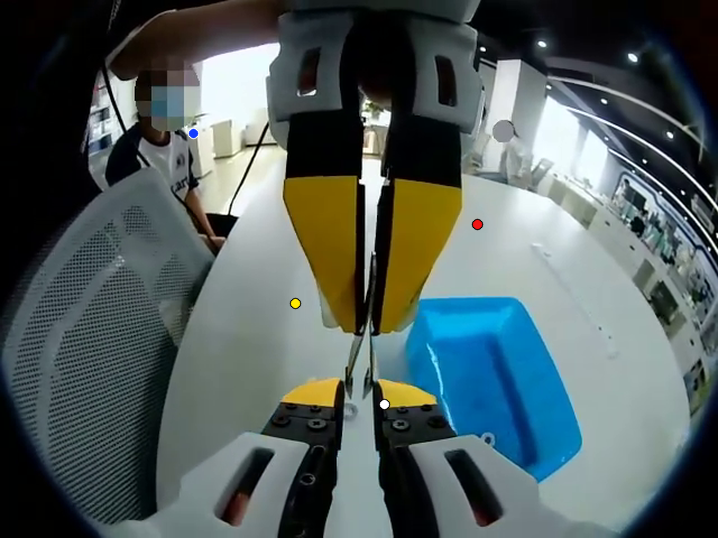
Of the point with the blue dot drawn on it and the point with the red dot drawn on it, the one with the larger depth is the point with the blue dot drawn on it.
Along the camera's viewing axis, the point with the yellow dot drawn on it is 0.24 metres out.
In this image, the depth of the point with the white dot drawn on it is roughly 0.08 metres.
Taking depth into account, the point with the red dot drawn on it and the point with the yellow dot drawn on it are 0.38 metres apart.
